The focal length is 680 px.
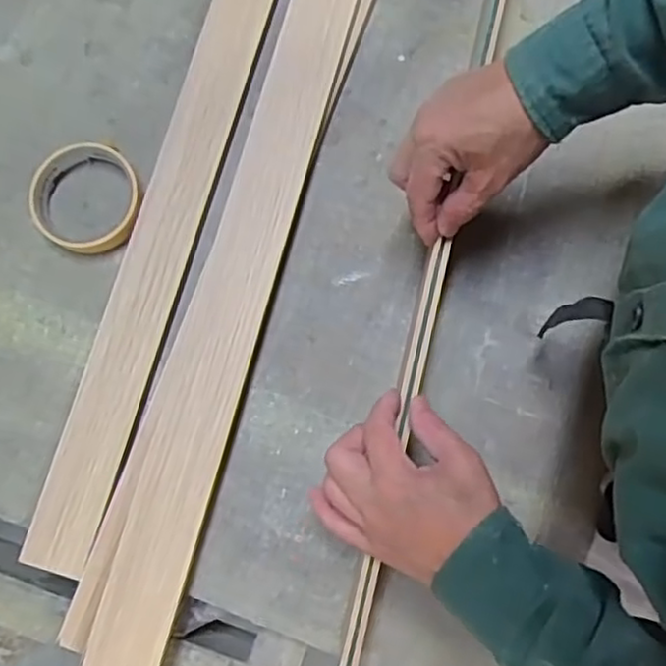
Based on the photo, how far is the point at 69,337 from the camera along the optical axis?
0.56 meters

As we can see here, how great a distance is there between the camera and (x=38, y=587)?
54.8 cm

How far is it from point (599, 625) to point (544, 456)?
17.8cm

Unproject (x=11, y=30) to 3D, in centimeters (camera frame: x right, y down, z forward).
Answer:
(-27.8, -26.1, 58.8)

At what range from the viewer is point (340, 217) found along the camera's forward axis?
22.23 inches

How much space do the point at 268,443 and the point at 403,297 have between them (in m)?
0.16

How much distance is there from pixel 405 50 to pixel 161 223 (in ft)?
0.84

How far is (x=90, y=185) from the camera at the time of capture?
571 millimetres

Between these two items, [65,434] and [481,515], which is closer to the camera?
[481,515]

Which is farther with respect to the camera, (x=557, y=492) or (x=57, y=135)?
(x=57, y=135)

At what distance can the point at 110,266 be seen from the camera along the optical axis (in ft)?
1.84

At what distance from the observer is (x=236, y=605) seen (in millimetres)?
522

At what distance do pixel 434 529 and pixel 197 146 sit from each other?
1.180ft

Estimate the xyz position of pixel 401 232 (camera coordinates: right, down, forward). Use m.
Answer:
(0.057, -0.083, 0.564)

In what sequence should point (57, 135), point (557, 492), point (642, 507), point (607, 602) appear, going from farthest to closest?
point (57, 135)
point (557, 492)
point (607, 602)
point (642, 507)

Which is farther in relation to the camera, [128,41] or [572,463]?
[128,41]

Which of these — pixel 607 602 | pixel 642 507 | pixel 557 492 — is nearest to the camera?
pixel 642 507

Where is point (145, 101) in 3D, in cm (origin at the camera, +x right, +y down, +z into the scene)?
(-16.0, -19.8, 58.2)

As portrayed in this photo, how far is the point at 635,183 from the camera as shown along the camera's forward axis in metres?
0.56

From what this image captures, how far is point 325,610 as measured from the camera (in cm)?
51.9

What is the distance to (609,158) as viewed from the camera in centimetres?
56.5

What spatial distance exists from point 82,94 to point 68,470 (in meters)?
0.32

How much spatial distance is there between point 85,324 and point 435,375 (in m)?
0.29
